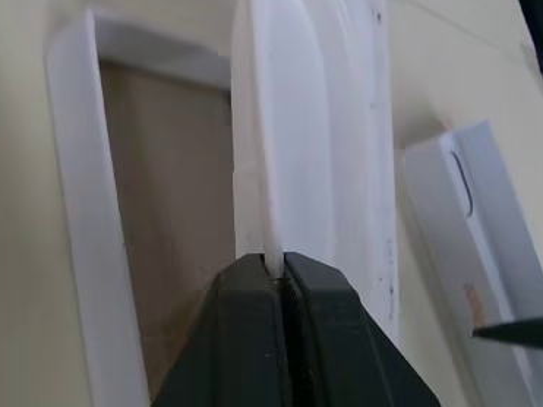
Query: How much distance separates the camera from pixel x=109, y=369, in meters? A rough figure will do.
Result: 0.14 meters, roughly.
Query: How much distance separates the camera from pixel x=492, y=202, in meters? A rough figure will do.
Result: 0.38 meters, roughly.
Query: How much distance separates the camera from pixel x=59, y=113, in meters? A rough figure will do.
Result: 0.15 meters, roughly.
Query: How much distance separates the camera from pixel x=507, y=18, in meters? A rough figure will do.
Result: 0.64 meters, roughly.
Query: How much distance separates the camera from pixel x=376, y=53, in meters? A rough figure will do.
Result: 0.19 meters, roughly.
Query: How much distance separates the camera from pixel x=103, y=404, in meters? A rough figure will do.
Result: 0.14 meters, roughly.
